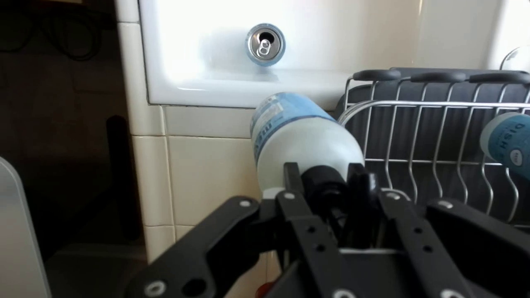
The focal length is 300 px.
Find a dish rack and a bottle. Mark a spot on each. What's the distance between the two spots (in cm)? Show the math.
Dish rack: at (446, 169), depth: about 39.9 cm
Bottle: at (297, 135), depth: about 18.4 cm
Difference in the image plane: about 21.9 cm
Depth difference = 39.9 - 18.4 = 21.5 cm
Distance = sqrt(difference in the image plane^2 + depth difference^2) = sqrt(21.9^2 + 21.5^2) = 30.7 cm
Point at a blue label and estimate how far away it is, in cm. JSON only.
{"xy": [287, 106], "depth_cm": 21.8}
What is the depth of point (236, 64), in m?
0.582
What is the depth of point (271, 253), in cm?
50.5
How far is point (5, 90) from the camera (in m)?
1.347
